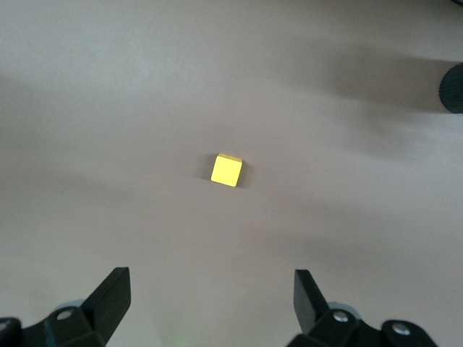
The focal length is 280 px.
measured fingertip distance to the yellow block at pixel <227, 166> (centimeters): 37.6
